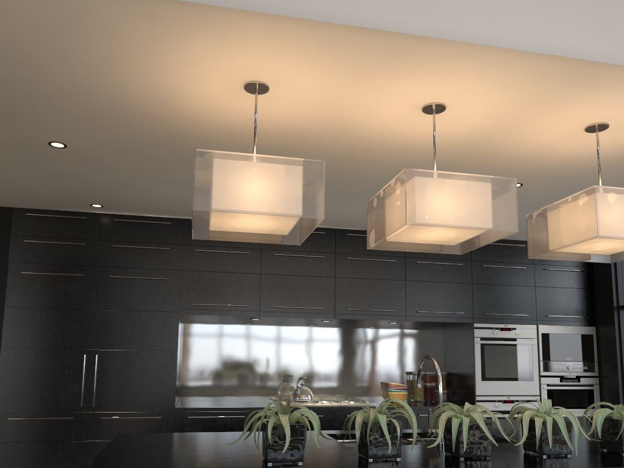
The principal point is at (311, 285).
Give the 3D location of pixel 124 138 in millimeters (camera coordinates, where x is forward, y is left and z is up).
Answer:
(3168, 1104, 865)

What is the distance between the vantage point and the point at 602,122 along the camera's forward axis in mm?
2872

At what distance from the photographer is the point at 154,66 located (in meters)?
2.38

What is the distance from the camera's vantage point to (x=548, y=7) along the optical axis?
2281mm

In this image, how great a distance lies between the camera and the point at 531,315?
18.2 ft

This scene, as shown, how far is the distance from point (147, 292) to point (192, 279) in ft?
1.35

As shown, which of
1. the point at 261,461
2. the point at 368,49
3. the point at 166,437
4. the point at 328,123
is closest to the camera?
the point at 261,461

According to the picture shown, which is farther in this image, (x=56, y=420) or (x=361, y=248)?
(x=361, y=248)

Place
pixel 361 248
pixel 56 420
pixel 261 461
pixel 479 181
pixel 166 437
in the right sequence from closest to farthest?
pixel 261 461, pixel 479 181, pixel 166 437, pixel 56 420, pixel 361 248

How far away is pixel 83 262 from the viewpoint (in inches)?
185

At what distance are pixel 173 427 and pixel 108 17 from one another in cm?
349

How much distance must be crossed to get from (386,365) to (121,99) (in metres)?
4.05

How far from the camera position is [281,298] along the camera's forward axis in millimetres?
5014

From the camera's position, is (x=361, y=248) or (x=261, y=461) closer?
(x=261, y=461)

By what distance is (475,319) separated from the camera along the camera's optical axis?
5400mm

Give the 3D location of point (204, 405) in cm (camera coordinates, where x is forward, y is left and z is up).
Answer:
(495, 99, -110)

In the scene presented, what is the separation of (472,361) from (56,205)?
4120mm

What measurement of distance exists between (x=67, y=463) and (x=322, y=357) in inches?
102

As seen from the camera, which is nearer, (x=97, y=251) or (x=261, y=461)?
(x=261, y=461)

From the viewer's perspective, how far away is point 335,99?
2.65 metres

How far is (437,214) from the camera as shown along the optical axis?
2358mm

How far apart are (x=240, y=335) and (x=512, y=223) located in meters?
3.64

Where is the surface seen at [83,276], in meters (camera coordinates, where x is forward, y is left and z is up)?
(4.67, 1.98, 0.08)
